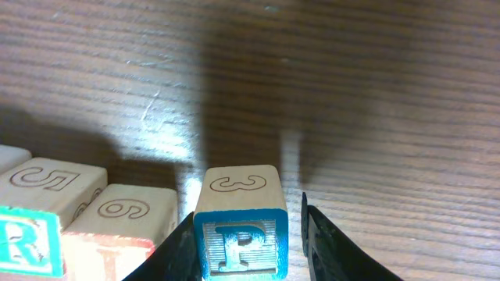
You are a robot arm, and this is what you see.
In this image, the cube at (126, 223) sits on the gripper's left.
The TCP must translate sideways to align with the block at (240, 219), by 0.2 centimeters left.
